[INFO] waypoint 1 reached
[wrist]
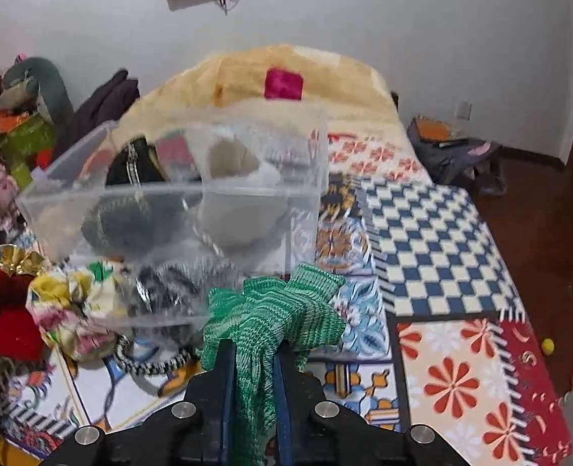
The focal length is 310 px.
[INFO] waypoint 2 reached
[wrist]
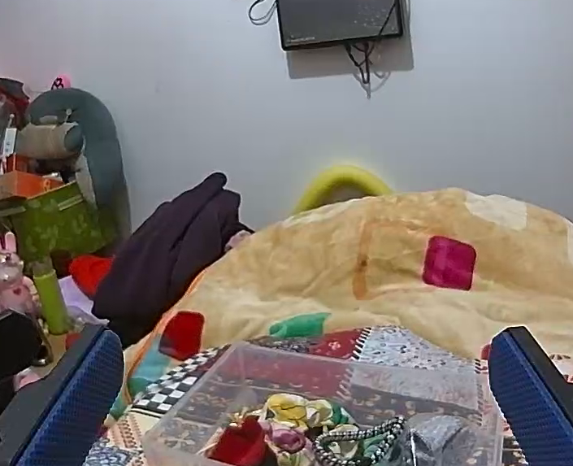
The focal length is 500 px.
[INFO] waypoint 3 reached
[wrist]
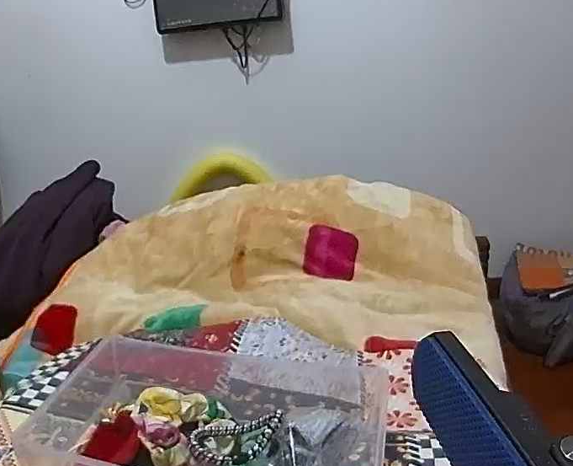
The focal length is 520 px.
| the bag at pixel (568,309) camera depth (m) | 1.307 |
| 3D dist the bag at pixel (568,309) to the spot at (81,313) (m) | 1.245 |
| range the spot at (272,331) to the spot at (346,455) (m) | 0.320 |
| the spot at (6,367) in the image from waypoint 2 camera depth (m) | 0.131 |
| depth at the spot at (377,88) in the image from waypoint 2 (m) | 1.574 |
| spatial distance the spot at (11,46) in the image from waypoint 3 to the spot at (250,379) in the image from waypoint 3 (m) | 1.716 |
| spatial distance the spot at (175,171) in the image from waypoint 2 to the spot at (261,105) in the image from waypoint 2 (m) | 0.453 |
